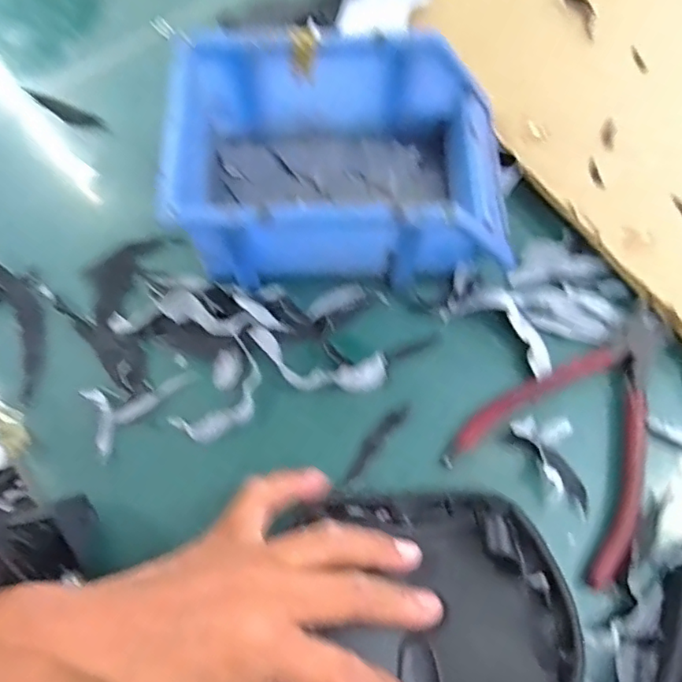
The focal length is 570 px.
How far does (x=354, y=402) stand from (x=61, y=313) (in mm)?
175

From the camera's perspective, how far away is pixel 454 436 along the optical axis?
30.4 cm

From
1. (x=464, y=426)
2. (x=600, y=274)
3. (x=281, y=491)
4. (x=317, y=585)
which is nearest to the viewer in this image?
(x=317, y=585)

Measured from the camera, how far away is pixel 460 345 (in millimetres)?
324

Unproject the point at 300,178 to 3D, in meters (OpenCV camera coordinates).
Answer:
(-0.025, -0.101, 0.355)

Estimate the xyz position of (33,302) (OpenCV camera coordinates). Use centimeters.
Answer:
(-17.7, -2.2, 33.0)

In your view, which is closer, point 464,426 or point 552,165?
point 464,426

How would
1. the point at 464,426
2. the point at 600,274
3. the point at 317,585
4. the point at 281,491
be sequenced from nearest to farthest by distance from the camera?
1. the point at 317,585
2. the point at 281,491
3. the point at 464,426
4. the point at 600,274

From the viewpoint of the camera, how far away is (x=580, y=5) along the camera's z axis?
1.293ft

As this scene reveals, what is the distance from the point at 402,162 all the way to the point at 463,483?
0.198 metres

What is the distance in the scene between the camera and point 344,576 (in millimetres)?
239

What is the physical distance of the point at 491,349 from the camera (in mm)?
321

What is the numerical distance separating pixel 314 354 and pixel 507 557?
5.49 inches

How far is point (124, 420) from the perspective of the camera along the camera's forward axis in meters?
0.307

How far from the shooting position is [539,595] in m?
0.246

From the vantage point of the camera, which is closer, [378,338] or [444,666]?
[444,666]

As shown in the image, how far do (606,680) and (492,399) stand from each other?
0.140m

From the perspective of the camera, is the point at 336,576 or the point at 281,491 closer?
the point at 336,576

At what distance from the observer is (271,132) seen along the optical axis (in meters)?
0.356

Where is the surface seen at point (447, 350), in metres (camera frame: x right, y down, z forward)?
(0.060, 0.005, 0.323)

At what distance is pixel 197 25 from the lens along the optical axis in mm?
401

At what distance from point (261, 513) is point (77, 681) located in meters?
0.094

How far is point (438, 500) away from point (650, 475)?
0.113 m
